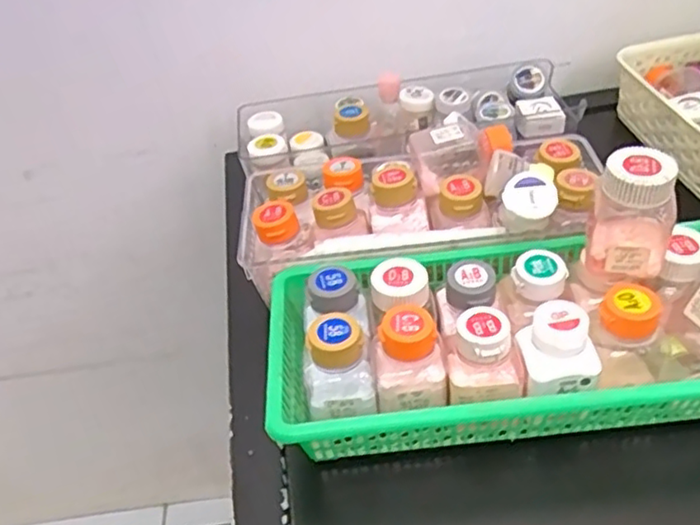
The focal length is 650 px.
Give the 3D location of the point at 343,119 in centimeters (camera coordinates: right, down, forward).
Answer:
(-0.5, -12.0, 54.0)

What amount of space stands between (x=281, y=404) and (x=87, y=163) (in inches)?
16.71

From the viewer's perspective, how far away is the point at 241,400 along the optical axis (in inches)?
16.46

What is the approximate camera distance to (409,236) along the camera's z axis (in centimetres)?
44.0

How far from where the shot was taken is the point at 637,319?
0.352 m

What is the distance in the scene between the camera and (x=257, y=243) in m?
0.463

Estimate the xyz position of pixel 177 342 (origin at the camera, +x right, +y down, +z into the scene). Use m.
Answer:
(-0.232, 0.109, 0.873)

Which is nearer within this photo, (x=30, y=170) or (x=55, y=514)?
(x=30, y=170)

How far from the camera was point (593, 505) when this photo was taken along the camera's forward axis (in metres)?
0.399

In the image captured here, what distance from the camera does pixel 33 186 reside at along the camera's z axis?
68.5cm

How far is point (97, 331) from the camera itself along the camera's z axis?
85.1 cm

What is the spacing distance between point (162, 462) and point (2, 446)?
0.232 metres

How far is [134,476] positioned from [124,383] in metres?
0.213

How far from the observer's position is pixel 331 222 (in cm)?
45.5

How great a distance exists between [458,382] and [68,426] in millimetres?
771

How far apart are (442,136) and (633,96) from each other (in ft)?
0.816

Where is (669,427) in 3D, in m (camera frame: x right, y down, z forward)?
(0.188, 0.097, 0.381)

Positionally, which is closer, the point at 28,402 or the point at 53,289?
the point at 53,289

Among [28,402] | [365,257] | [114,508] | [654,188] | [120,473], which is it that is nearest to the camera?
[654,188]

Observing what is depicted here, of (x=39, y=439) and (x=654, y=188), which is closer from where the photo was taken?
(x=654, y=188)

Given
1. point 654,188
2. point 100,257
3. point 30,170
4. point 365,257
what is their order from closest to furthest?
point 654,188
point 365,257
point 30,170
point 100,257

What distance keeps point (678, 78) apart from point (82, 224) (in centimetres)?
64.0

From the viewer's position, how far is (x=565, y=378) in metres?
0.354
